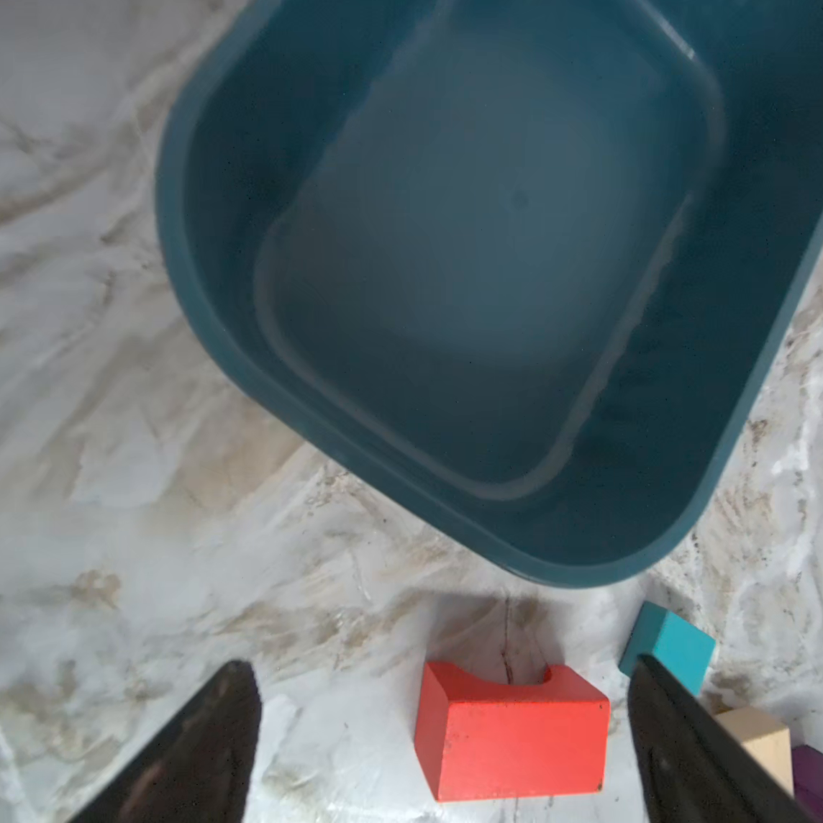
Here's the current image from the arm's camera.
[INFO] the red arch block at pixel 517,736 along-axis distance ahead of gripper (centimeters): 3.0
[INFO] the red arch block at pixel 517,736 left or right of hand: right
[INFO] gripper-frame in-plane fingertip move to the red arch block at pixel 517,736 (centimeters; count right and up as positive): (2.3, -7.1)
